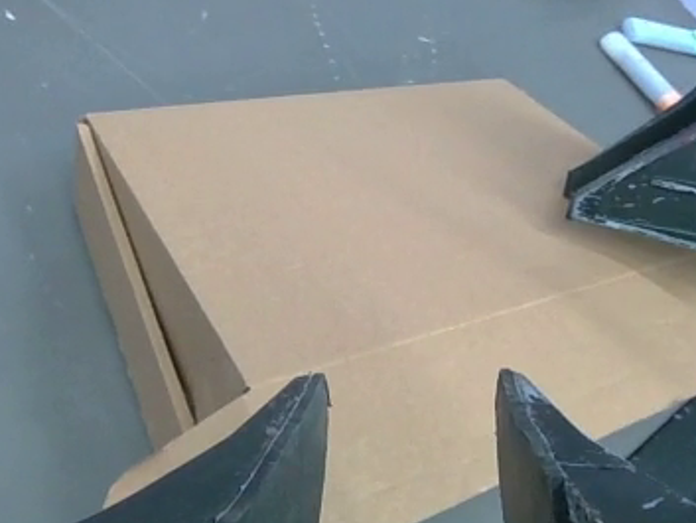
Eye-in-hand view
<question>Range to the point at (174, 338) (centimeters)? Tell me briefly.</question>
<answer>That's 30.1 cm.</answer>
<question>So which is further, the point at (280, 370) or the point at (42, 210)? Tell me briefly.</question>
<answer>Farther: the point at (42, 210)</answer>
<question>Farther one, the point at (409, 93) or the point at (511, 64)? Tell me briefly.</question>
<answer>The point at (511, 64) is the more distant one.</answer>
